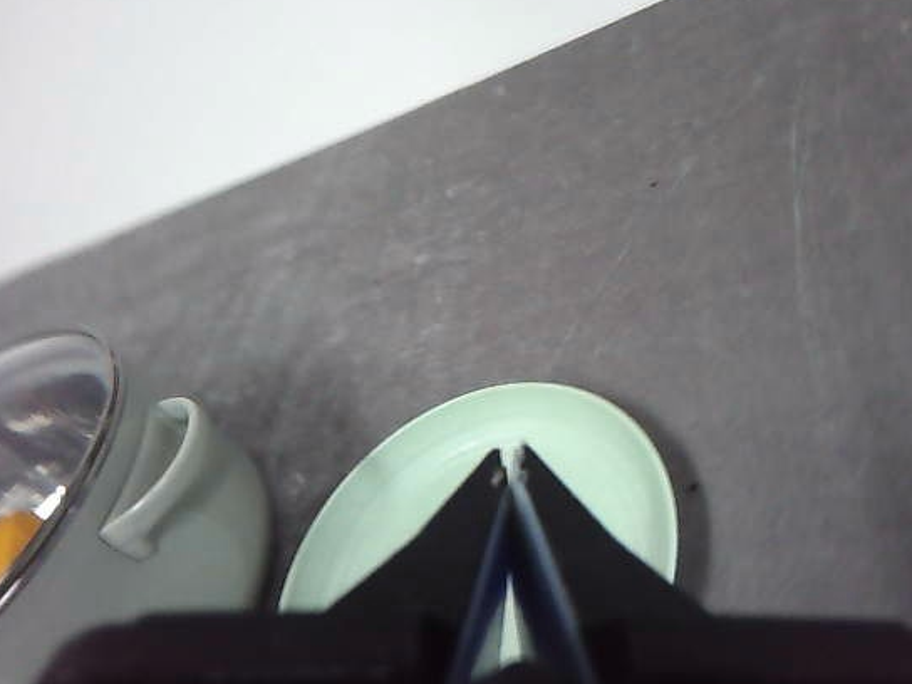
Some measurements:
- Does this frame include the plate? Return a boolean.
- True
